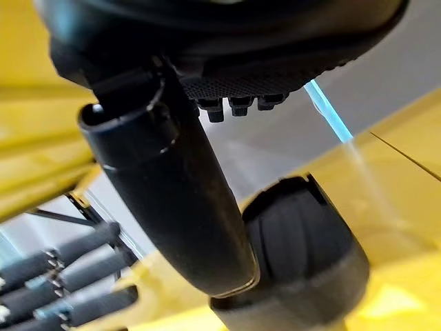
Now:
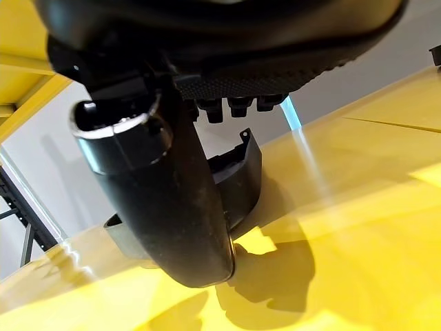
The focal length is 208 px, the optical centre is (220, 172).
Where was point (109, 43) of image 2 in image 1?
on the gripper
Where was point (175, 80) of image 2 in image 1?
on the gripper
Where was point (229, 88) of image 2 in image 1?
on the gripper
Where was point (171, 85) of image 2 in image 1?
on the gripper
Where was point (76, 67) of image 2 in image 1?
on the gripper
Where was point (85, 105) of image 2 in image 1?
on the gripper
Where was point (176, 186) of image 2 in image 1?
on the gripper
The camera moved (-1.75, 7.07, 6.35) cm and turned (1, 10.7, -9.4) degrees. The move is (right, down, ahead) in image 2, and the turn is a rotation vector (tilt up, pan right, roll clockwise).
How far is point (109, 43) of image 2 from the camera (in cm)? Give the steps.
In image 1: it moves with the camera, so can't triangulate
Estimated depth ≈ 5.1 cm
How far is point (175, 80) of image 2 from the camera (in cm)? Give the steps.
In image 1: it moves with the camera, so can't triangulate
Estimated depth ≈ 6.2 cm
